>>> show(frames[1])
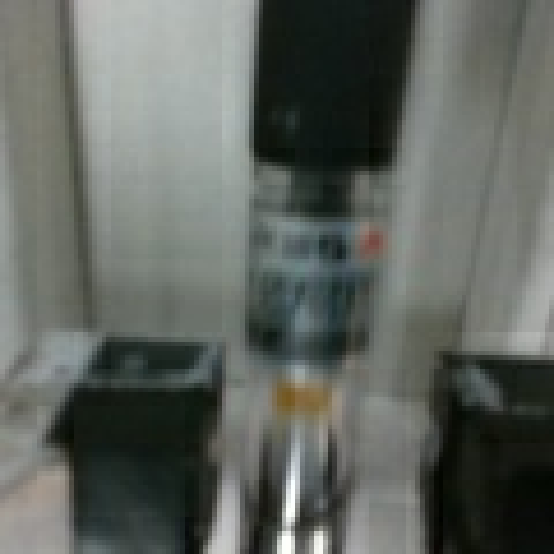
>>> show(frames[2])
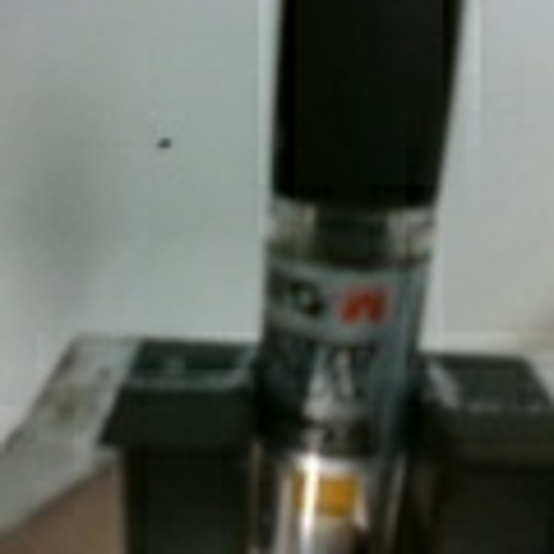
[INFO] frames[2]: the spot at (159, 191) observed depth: 18.3 centimetres
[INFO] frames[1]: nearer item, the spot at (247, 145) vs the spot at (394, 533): the spot at (247, 145)
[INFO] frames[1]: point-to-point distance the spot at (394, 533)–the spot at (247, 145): 6.5 centimetres
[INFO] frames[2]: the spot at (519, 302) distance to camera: 20.3 centimetres
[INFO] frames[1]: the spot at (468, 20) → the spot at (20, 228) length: 5.5 centimetres
